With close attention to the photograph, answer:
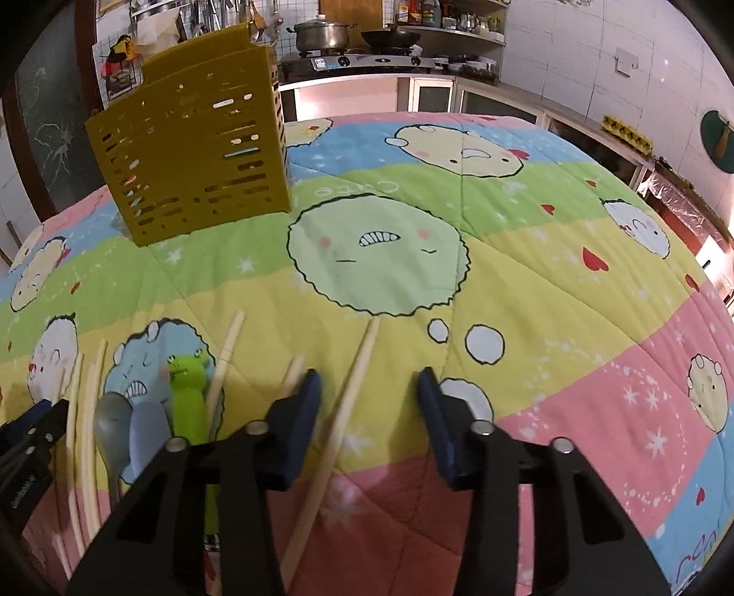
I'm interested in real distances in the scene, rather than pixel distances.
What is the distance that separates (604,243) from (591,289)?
71 millimetres

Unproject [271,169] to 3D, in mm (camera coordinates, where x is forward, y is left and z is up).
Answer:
(180, 69, 95)

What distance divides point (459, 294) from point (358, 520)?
123 mm

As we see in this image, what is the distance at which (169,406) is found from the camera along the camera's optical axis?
107mm

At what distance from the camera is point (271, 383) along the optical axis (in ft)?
0.39

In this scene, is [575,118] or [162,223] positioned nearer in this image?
[162,223]

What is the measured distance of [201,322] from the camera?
13.9cm

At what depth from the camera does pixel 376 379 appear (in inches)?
4.79

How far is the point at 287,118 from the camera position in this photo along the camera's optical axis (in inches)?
36.01

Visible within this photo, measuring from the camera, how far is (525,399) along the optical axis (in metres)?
0.11

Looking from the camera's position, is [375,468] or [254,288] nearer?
[375,468]

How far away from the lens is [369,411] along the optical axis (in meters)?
0.11

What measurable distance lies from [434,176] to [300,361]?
195mm

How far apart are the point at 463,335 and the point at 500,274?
0.175ft

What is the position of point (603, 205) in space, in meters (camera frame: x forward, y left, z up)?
(0.213, -0.254, 0.104)

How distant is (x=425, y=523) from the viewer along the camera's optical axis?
82 mm

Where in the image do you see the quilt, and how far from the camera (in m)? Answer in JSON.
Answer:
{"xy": [505, 275], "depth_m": 0.159}

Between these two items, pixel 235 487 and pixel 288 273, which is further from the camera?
pixel 288 273
